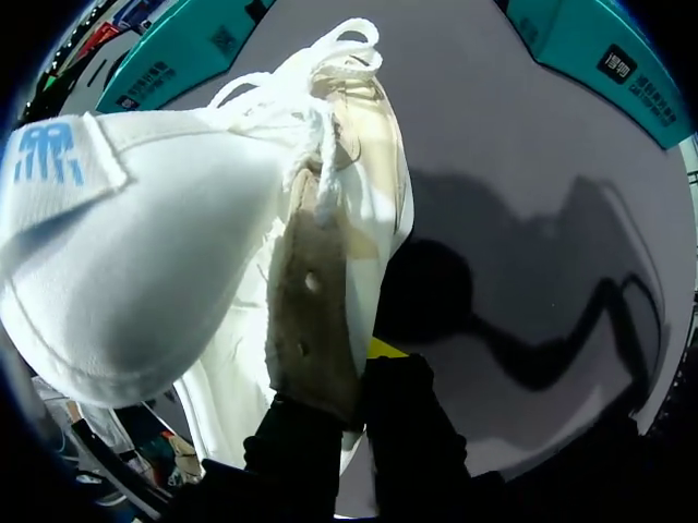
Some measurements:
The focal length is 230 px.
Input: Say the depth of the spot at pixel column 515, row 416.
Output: around 126 millimeters
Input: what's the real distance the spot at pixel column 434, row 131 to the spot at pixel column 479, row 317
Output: around 145 millimeters
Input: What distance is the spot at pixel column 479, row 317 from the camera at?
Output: around 143 millimeters
